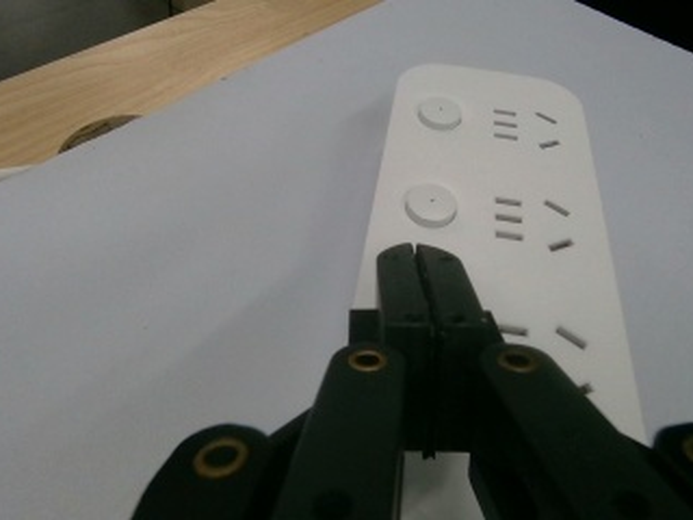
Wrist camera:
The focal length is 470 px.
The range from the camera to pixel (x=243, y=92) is 8.3 inches.
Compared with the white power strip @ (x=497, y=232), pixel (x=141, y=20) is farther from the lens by 49.9 inches.
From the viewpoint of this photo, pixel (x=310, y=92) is 8.3 inches away.
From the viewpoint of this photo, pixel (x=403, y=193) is 5.3 inches away.
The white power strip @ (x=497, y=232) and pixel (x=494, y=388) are 2.8 inches apart.
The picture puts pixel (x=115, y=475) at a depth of 4.7 inches.
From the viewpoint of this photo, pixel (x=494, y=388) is 2.6 inches away.
